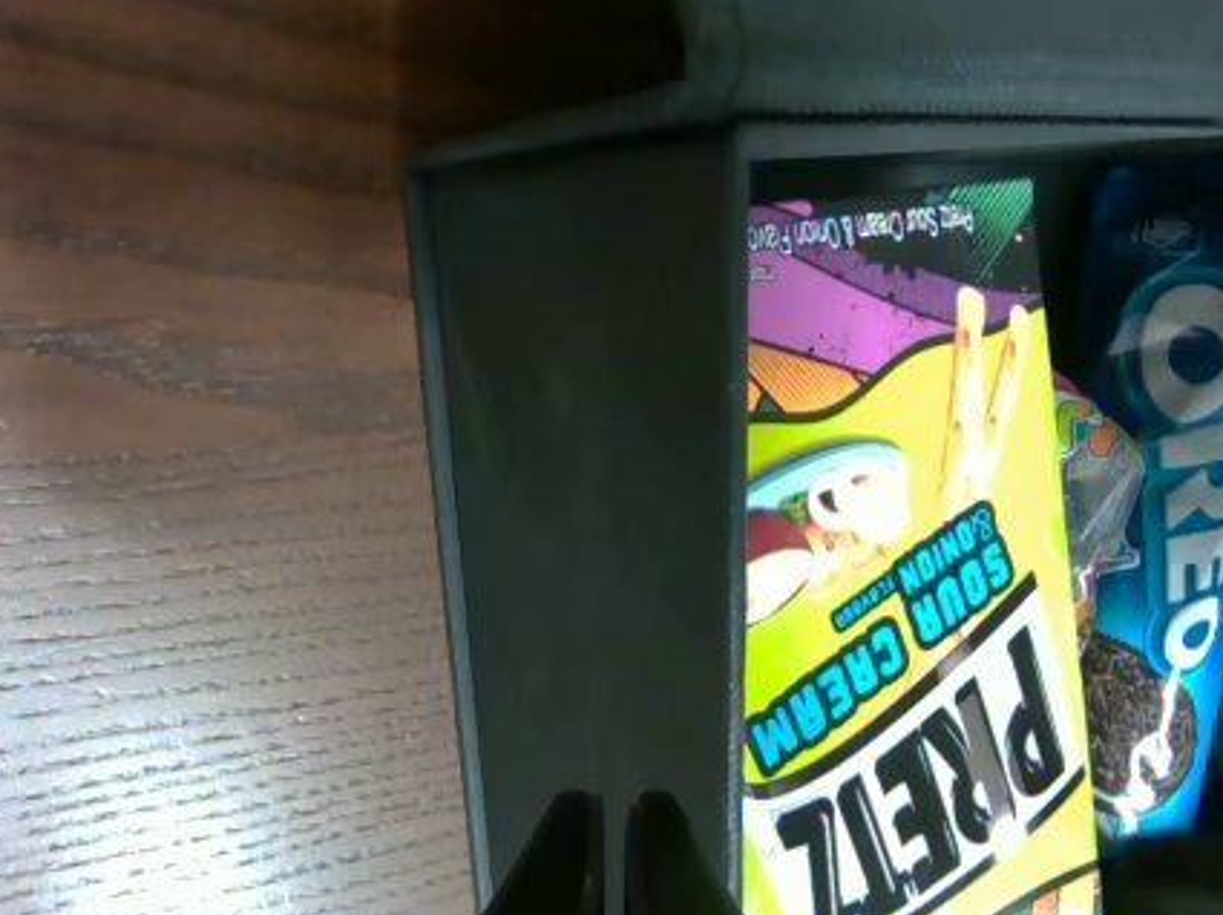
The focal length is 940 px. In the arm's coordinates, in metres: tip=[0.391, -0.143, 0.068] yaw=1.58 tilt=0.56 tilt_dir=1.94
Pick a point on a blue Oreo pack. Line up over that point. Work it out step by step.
Blue Oreo pack: at (1218, 231)
Where the gripper would land: (373, 599)
Error right in the image ≈ 0.169 m
Error up in the image ≈ 0.063 m
Image right, in the arm's axes = (cos(yaw), sin(yaw)) = (cos(1.58), sin(1.58)) = (-0.009, 1.000)
Image up, in the arm's axes = (-sin(yaw), cos(yaw)) = (-1.000, -0.009)
Move = error right × image right + error up × image up = 0.169 × (-0.009, 1.000) + 0.063 × (-1.000, -0.009) = (-0.065, 0.168) m
New position = tip + move = (0.391, -0.143) + (-0.065, 0.168) = (0.326, 0.025) m
Length of the move = √((-0.065)² + 0.168²) = 0.180 m
Lined up before the move (within 0.02 m)? 0.180 ≥ 0.02, so no
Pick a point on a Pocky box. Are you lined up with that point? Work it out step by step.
Pocky box: at (919, 798)
Where the gripper would land: (373, 599)
Error right in the image ≈ 0.066 m
Error up in the image ≈ -0.024 m
Image right, in the arm's axes = (cos(yaw), sin(yaw)) = (cos(1.58), sin(1.58)) = (-0.009, 1.000)
Image up, in the arm's axes = (-sin(yaw), cos(yaw)) = (-1.000, -0.009)
Move = error right × image right + error up × image up = 0.066 × (-0.009, 1.000) + (-0.024) × (-1.000, -0.009) = (0.023, 0.066) m
New position = tip + move = (0.391, -0.143) + (0.023, 0.066) = (0.414, -0.077) m
Length of the move = √(0.023² + 0.066²) = 0.070 m
Lined up (within 0.02 m)? 0.070 ≥ 0.02, so no
